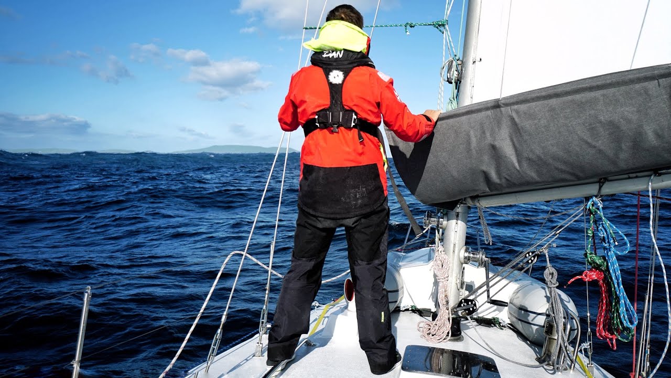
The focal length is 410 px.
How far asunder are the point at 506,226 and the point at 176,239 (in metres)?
7.53

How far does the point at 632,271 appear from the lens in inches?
240

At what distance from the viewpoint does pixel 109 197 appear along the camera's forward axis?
52.3 feet

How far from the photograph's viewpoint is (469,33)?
103 inches

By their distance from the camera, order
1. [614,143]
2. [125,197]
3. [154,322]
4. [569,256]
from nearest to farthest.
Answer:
[614,143]
[154,322]
[569,256]
[125,197]

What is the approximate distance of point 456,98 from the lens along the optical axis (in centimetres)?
299

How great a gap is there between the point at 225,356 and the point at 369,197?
148 cm

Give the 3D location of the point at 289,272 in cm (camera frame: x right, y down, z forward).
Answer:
(-25, 46, 228)

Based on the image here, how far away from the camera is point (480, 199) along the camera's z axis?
260cm

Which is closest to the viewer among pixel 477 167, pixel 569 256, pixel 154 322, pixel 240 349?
pixel 477 167

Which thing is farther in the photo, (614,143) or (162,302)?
(162,302)

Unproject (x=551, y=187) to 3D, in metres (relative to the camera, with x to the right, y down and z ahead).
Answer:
(1.23, -0.01, 2.34)

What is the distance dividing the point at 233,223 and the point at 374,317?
938 cm

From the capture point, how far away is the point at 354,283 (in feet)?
7.74

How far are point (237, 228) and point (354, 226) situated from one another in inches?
346

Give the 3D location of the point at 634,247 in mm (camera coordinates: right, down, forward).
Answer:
(5101, 999, 7016)

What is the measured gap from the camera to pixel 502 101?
7.23 feet

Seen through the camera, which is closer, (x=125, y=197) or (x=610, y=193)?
(x=610, y=193)

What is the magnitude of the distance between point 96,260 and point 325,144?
7.08 metres

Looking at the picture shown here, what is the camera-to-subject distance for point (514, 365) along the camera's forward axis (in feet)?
8.41

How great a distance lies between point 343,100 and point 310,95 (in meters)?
0.18

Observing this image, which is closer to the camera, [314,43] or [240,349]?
[314,43]

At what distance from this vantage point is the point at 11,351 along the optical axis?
432 centimetres
